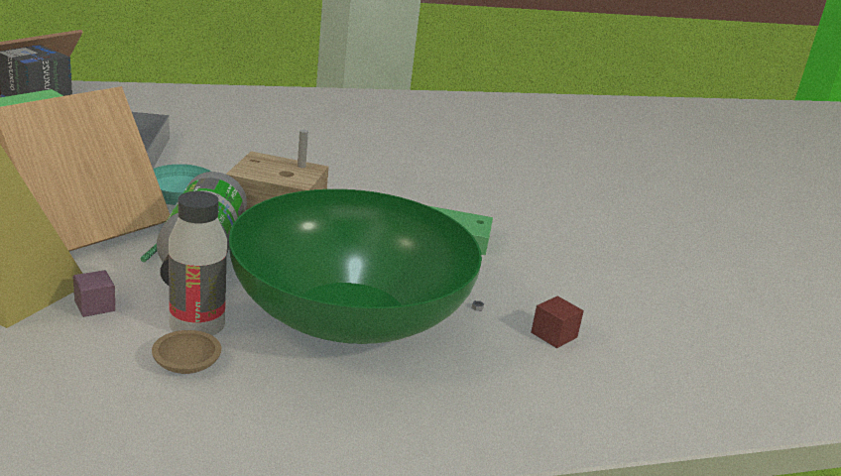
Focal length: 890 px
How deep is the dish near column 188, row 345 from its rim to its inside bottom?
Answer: about 8 millimeters
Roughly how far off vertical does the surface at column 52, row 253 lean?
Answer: about 0 degrees
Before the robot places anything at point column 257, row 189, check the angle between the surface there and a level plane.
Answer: about 90 degrees
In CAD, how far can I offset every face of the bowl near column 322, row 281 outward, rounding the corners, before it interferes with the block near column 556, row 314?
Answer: about 60 millimeters
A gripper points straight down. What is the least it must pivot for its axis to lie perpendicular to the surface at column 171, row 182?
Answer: about 0 degrees
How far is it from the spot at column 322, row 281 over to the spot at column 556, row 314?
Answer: about 211 millimeters
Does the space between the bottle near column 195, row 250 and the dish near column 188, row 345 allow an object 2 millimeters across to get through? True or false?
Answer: true
